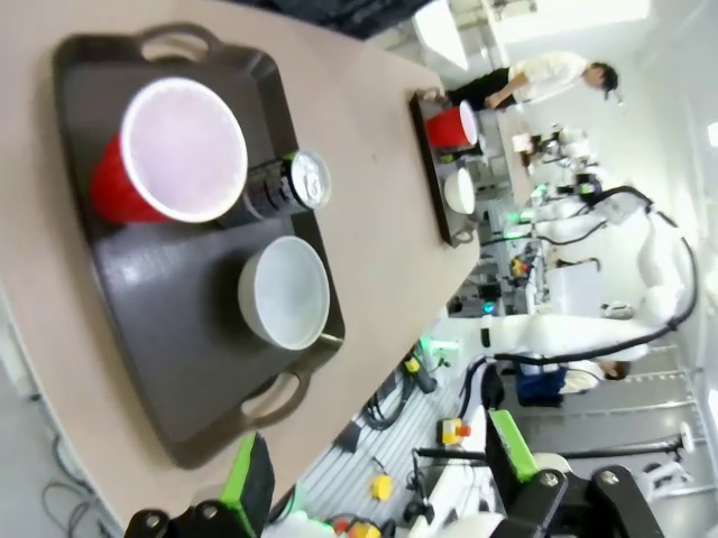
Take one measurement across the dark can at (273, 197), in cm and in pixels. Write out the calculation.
Real size ≈ 4.8 cm
Edges: (266, 163), (278, 216)
Size in the image = sqrt((278 - 266)^2 + (216 - 163)^2) = 54 px
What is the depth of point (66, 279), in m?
0.257
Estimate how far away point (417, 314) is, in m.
0.801
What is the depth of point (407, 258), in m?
0.785
